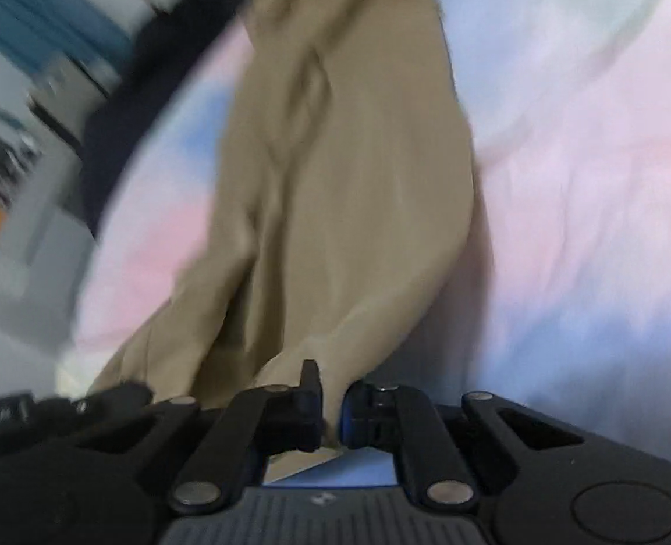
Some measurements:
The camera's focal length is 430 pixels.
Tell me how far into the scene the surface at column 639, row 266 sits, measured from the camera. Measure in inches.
approx. 6.2 inches
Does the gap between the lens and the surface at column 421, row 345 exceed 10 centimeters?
yes
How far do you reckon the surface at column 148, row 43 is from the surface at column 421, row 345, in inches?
approx. 26.2 inches
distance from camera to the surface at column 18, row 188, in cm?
approx. 114.0 centimeters
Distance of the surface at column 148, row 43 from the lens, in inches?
approx. 23.4 inches
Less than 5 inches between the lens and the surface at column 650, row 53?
no
